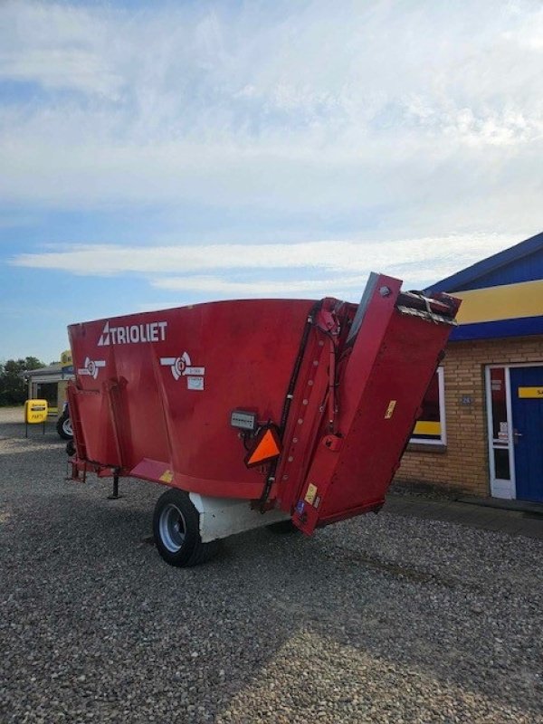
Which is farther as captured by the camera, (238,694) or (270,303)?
(270,303)

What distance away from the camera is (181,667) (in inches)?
139

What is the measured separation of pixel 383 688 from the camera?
10.8 feet

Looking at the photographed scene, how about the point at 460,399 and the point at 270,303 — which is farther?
the point at 460,399

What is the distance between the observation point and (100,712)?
3041 millimetres

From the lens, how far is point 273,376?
15.8 ft

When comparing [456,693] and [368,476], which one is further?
[368,476]

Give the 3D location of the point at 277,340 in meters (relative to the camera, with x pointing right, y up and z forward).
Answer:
(0.05, 0.19, 4.80)

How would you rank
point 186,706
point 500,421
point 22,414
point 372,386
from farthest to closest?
point 22,414
point 500,421
point 372,386
point 186,706

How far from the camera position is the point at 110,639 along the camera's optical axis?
393 centimetres

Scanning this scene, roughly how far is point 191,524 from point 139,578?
0.71 meters

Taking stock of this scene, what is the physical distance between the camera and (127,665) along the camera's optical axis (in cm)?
355

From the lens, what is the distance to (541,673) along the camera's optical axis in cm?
349

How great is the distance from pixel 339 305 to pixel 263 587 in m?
2.73

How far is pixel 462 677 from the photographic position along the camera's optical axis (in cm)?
343

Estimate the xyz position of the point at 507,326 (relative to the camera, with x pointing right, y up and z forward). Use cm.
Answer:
(369, 56, 819)

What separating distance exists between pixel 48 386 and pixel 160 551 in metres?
21.1

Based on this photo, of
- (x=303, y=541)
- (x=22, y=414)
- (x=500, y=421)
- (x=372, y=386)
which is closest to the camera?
(x=372, y=386)

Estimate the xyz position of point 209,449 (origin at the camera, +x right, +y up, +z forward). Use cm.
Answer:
(-61, -85, 511)

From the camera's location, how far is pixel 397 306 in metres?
4.30

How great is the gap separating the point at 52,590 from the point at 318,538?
9.93ft

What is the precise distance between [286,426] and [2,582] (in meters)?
3.15

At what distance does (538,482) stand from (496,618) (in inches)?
182
